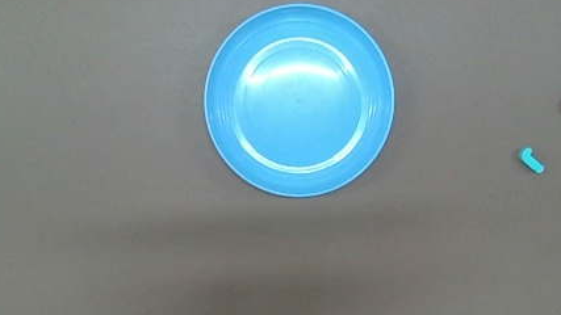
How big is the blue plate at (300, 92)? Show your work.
Actual size ≈ 19.8 cm
Edges: (299, 4), (299, 196)
Size in pixels = 196 − 4 = 192 px
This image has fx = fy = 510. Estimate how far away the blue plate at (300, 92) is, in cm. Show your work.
Depth = focal length × actual size / size in pixels = 510 × 19.8 / 192 = 52.6 cm
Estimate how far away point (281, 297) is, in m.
0.589
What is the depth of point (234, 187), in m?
0.565
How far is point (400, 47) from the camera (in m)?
0.542
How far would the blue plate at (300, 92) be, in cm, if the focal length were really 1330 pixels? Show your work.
Depth = focal length × actual size / size in pixels = 1330 × 19.8 / 192 = 137.2 cm
